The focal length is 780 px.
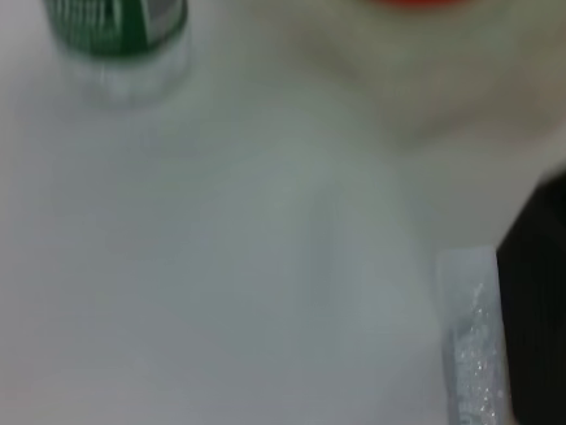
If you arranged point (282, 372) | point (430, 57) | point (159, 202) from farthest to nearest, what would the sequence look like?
point (430, 57)
point (159, 202)
point (282, 372)

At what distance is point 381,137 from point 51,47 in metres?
0.158

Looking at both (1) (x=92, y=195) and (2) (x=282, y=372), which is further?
(1) (x=92, y=195)

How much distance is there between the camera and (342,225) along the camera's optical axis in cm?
33.0

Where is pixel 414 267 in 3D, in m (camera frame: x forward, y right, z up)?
(0.322, 0.054, -0.022)

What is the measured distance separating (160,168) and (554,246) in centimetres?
17.9

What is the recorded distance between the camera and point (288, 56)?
37.1 cm

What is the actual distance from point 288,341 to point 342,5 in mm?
170

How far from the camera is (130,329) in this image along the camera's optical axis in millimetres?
305

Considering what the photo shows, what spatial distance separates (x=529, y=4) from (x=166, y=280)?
22.0cm

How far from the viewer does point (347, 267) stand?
1.053 feet

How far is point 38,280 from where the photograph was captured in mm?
313

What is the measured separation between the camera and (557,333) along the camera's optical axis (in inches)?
9.33

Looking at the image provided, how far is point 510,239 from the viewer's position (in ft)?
0.774

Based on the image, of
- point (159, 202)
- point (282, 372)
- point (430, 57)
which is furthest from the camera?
point (430, 57)

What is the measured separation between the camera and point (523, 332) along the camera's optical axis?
10.02 inches

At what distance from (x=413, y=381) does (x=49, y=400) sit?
135 millimetres

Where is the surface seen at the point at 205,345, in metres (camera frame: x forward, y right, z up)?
(0.303, -0.030, -0.051)

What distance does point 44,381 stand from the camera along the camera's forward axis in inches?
11.58

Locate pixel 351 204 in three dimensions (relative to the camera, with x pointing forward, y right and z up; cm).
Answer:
(33.5, 2.9, 0.3)

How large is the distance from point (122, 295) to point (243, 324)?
0.161ft

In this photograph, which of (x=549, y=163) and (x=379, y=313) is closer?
(x=379, y=313)

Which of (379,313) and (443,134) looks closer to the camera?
(379,313)
